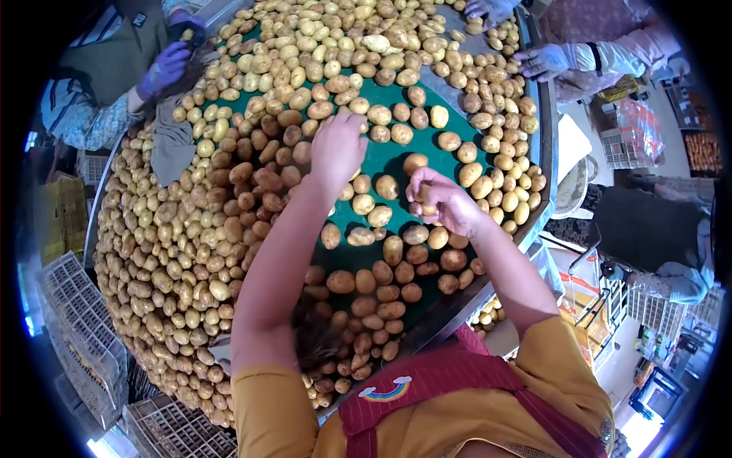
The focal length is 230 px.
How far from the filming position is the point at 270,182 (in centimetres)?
38.8

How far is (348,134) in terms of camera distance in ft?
1.028

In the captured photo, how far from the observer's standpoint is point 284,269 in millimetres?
280

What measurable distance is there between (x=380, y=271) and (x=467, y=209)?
196mm

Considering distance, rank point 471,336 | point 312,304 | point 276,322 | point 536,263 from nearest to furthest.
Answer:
point 276,322
point 312,304
point 471,336
point 536,263

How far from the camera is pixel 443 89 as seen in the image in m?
0.445

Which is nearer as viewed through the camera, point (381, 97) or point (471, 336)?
point (381, 97)

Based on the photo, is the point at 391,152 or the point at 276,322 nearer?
the point at 276,322

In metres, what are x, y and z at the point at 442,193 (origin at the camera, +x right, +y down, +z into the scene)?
(0.099, -0.057, 0.323)

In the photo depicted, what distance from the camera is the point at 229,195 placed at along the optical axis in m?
0.401

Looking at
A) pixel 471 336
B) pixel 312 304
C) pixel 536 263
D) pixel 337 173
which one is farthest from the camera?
pixel 536 263

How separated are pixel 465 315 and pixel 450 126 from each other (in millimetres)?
391

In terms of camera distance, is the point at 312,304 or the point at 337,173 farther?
the point at 312,304

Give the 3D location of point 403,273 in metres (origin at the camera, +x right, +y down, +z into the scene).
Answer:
(0.057, 0.077, 0.443)

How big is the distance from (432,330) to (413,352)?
8.0 cm

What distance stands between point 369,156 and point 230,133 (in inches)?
12.09

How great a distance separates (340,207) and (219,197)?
252mm

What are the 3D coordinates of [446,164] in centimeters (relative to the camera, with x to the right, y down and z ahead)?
(15.1, -14.3, 45.5)

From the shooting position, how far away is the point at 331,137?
1.029ft

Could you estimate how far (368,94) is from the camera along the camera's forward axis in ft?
1.417

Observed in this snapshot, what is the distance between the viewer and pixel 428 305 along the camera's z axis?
0.486m

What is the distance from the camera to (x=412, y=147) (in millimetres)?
448

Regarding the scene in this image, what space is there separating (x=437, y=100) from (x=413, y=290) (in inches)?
16.08
